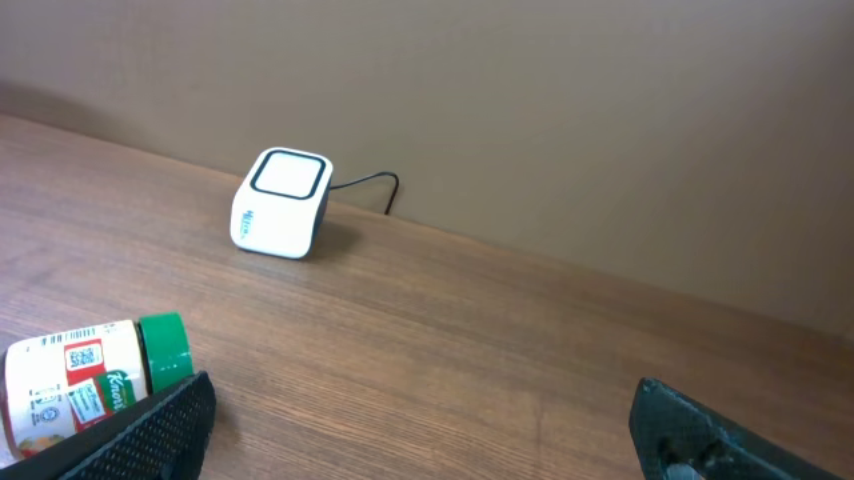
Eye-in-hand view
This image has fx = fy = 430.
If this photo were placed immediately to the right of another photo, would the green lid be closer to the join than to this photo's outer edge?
yes
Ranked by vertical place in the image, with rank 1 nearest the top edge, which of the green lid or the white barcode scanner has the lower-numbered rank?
the white barcode scanner
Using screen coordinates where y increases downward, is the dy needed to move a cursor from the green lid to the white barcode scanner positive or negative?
negative
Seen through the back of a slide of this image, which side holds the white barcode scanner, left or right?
right
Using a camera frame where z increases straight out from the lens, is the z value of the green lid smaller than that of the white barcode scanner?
yes
